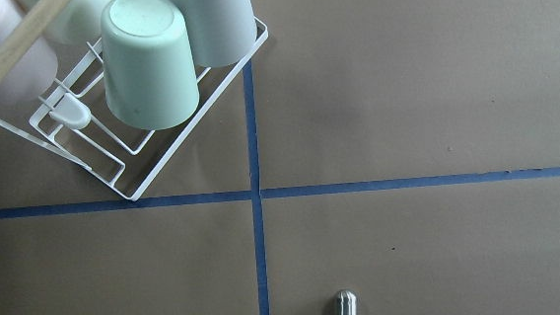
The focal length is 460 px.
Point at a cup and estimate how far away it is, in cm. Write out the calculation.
Pixel: (151, 87)
Opposite edges: (104, 64), (191, 57)
Apparent size = √((191 - 104)² + (64 - 57)²) = 87 px
Physical size ≈ 6.3 cm
Depth = focal length × physical size / apparent size = 460 × 6.3 / 87 = 33.3 cm
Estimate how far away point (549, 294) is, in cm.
46.9
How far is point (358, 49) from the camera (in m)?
0.49
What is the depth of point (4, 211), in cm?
45.5
